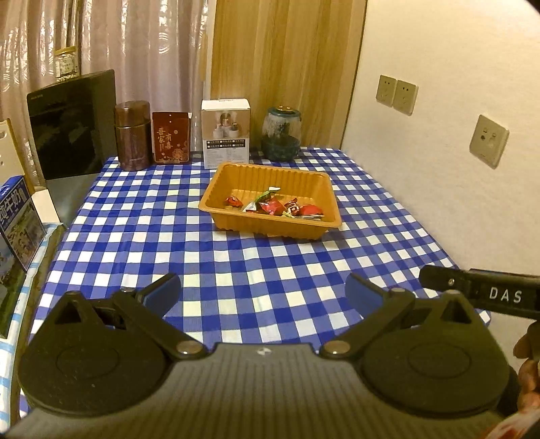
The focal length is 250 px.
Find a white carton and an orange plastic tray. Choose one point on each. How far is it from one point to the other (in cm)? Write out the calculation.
White carton: pixel (223, 118), depth ≈ 64.3 cm
Orange plastic tray: pixel (244, 182), depth ≈ 63.6 cm
Offset across the image ≈ 18.8 cm
Depth offset = 64.3 − 63.6 = 0.7 cm
Distance = √(offset across the image² + depth offset²) = √(18.8² + 0.7²) = 18.8 cm
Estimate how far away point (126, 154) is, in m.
0.64
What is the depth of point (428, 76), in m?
0.48
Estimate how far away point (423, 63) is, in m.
0.48
